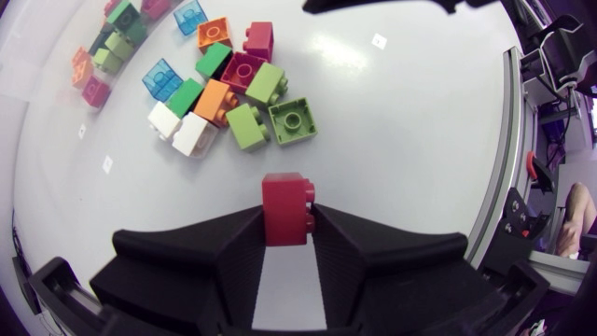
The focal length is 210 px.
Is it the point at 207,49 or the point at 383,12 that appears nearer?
the point at 207,49

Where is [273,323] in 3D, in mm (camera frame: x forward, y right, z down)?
(166, -17, 177)

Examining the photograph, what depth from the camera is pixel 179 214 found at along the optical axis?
0.177 metres

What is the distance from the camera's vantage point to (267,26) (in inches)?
6.42

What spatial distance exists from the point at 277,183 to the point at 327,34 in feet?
0.588

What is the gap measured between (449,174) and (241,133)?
0.709 feet

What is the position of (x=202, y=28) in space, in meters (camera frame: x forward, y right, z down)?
(0.176, -0.088, -0.126)

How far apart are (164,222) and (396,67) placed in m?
0.289

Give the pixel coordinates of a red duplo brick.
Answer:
(285,198)

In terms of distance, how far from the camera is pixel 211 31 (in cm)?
17.6

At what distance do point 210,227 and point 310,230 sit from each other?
0.052 metres

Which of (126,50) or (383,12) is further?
(383,12)

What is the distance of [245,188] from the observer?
0.180 metres

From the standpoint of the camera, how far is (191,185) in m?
0.180

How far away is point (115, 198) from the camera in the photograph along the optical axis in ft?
0.579

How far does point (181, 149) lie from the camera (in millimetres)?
152

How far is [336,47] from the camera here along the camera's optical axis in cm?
19.5

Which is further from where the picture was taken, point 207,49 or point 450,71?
point 450,71
